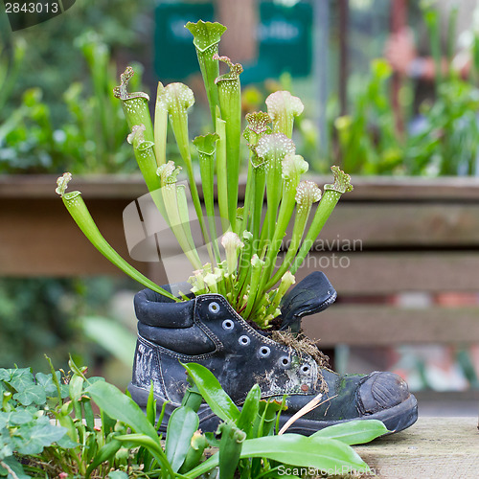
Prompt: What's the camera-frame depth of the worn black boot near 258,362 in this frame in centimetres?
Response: 85.5 cm

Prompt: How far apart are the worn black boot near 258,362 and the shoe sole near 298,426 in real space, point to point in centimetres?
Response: 7.8 cm

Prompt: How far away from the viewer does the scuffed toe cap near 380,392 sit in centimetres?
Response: 87.0 cm

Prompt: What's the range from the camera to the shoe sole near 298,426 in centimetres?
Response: 85.1 cm

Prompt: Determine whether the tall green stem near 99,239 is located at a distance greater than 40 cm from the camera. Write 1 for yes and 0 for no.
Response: 1

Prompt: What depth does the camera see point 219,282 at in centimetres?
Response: 86.6 cm

